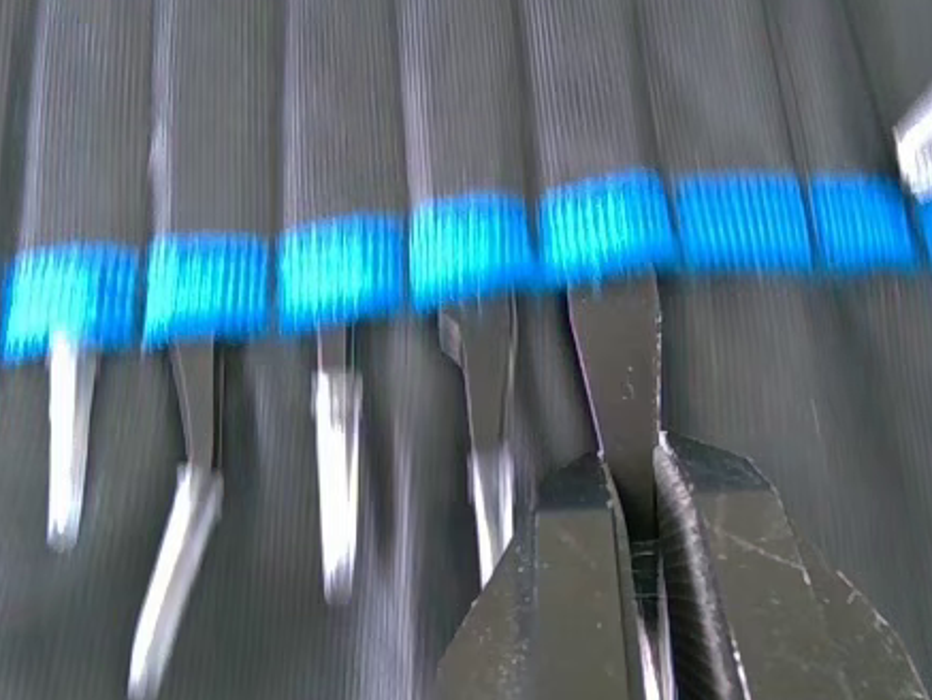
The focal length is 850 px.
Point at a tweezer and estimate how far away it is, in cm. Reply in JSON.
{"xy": [199, 494], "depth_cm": 10.9}
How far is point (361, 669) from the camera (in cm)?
10.5
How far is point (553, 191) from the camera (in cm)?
11.4
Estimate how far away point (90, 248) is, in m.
0.116
